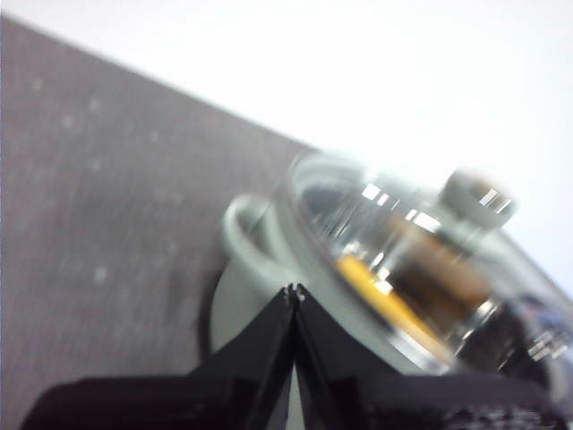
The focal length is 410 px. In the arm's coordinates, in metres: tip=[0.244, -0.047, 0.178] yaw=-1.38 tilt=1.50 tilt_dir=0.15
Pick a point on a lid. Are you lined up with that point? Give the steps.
Lid: pixel (426, 287)
Spot straight below the gripper: below the picture
Offset right in the picture ~ 0.152 m
Offset up in the picture ~ 0.173 m
Picture right, in the arm's axes = (cos(yaw), sin(yaw)) = (cos(-1.38), sin(-1.38)) = (0.190, -0.982)
Picture up, in the arm's axes = (-sin(yaw), cos(yaw)) = (0.982, 0.190)
Move = offset right * picture right + offset up * picture up = 0.152 * (0.190, -0.982) + 0.173 * (0.982, 0.190) = (0.199, -0.116) m
Goal = tip + move = (0.244, -0.047) + (0.199, -0.116) = (0.443, -0.163) m
Length of the move = sqrt(0.199**2 + (-0.116)**2) = 0.230 m
Lined up (within 0.02 m)? 0.230 >= 0.02, so no
